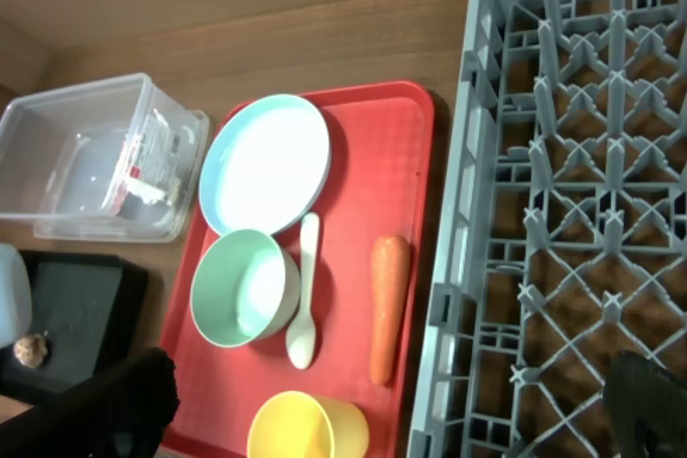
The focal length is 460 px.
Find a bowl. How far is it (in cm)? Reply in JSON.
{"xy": [245, 291], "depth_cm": 49.9}
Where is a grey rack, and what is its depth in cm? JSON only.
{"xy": [641, 226], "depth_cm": 35.0}
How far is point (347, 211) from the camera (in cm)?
47.9
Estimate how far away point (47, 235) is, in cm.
68.2
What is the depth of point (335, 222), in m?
0.480
